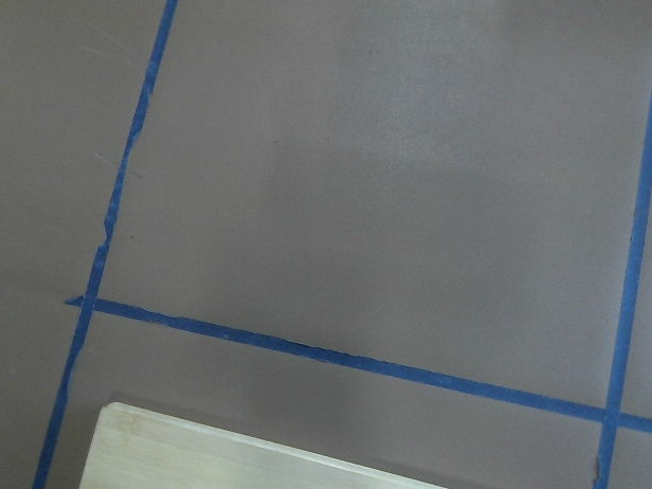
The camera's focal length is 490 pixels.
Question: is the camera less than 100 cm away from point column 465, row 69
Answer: yes

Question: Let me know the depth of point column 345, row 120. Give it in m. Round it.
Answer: Estimated at 0.39 m.

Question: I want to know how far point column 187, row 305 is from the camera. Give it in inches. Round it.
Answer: The camera is 15 in from point column 187, row 305.

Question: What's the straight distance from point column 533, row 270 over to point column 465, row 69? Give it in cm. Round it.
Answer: Roughly 17 cm in a straight line.

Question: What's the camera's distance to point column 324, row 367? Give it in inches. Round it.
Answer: About 15 in from the camera.

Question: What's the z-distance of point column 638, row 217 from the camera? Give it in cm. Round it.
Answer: It's roughly 37 cm from the lens.

